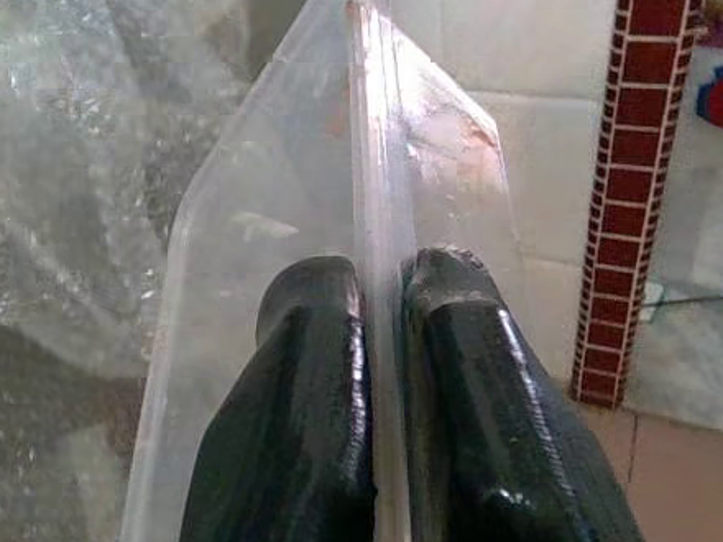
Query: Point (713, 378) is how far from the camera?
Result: 39 inches
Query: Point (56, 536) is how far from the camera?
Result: 13 inches
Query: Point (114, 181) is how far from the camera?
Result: 12 inches
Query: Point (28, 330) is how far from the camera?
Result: 11 inches
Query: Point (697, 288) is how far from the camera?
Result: 44 inches
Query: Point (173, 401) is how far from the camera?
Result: 6 inches
